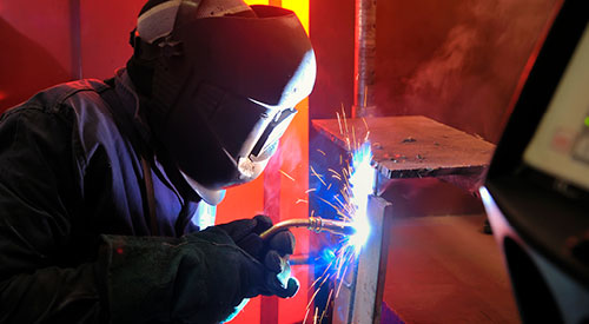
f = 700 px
How far is the welding glove at pixel 266,252 located from the metal table at pixel 414,149?
277 millimetres
How far does the metal table at pixel 414,149 lie from the point of view of this shot?
1090 millimetres
